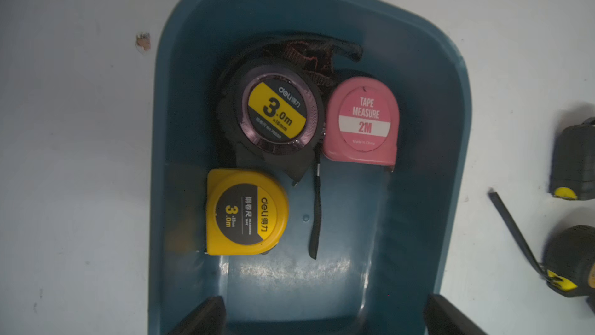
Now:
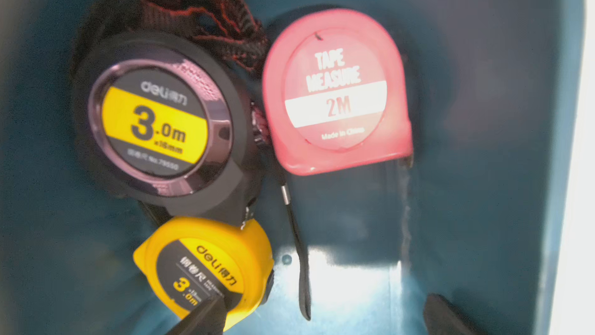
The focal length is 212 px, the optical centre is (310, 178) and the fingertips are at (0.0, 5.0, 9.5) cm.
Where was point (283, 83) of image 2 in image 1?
[340, 105]
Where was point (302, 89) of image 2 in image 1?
[349, 112]
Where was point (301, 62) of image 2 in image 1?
[352, 98]
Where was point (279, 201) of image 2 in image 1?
[312, 173]
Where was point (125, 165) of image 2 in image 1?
[250, 124]
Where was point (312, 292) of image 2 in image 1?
[316, 243]
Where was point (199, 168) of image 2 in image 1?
[292, 142]
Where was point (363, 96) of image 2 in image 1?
[378, 126]
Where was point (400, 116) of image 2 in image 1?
[393, 142]
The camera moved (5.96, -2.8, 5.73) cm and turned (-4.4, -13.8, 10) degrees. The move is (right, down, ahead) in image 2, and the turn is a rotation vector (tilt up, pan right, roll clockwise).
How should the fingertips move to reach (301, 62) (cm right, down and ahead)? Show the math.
Same point in image 1: (352, 98)
Lens distortion: small
Corrected for the turn = (352, 98) rotated by (4.4, 13.8, -10) degrees = (393, 60)
Shift in x = 393 - 301 = 92 px
Pixels from centre = 393 - 310 = 83 px
Depth = (focal length * move right - pixels from centre * move ahead) / shift = (212 * 5.96 - 83 * 5.73) / 92 = (1263.52 - 475.59) / 92 = 787.93 / 92 = 8.6 cm
Right of the camera ≈ -0.4 cm
Down from the camera ≈ -4.4 cm
From the fingertips = (right, down, depth) - fingertips = (-0.4, -4.4, 8.6) - (0.0, 5.0, 9.5) = (-0.4, -9.4, -0.9) cm
Would the fingertips close on that exact spot? no
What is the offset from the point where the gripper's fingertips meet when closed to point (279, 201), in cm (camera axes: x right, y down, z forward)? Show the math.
Same point in image 1: (312, 173)
Lens distortion: small
Corrected for the turn = (312, 173) rotated by (4.4, 13.8, -10) degrees = (362, 151)
Shift in x = 362 - 279 = 83 px
Pixels from centre = 362 - 310 = 52 px
Depth = (focal length * move right - pixels from centre * move ahead) / shift = (212 * 5.96 - 52 * 5.73) / 83 = (1263.52 - 297.96) / 83 = 965.56 / 83 = 11.6 cm
Right of the camera = (x - centre x) * depth / focal length = (279 - 310) * 11.6 / 212 = -1.7 cm
Down from the camera = (y - centre y) * depth / focal length = (201 - 178) * 11.6 / 212 = 1.3 cm
From the fingertips = (right, down, depth) - fingertips = (-1.7, 1.3, 11.6) - (0.0, 5.0, 9.5) = (-1.7, -3.7, 2.1) cm
Would the fingertips close on that exact spot? no
